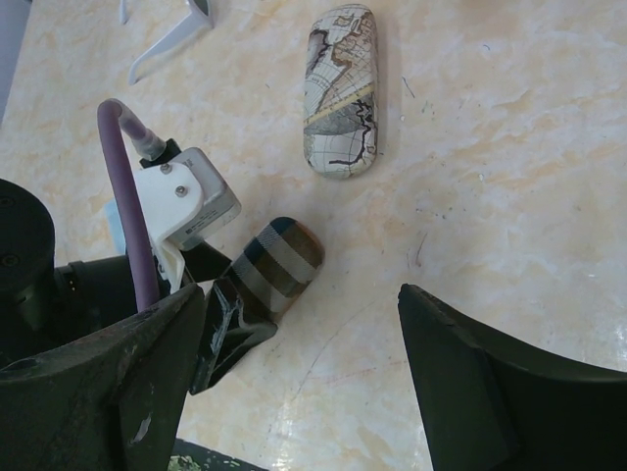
Q: Is the spot at pixel (x=41, y=78) in excess of 40 inches from the lens?
1) Yes
2) No
A: 2
Q: Can you see whether the spot at pixel (x=399, y=208) or the spot at pixel (x=204, y=171) is farther from the camera?
1) the spot at pixel (x=204, y=171)
2) the spot at pixel (x=399, y=208)
A: 2
Q: what depth is the spot at pixel (x=468, y=93) at
1) 5 inches
2) 26 inches
3) 12 inches
4) 2 inches
A: 3
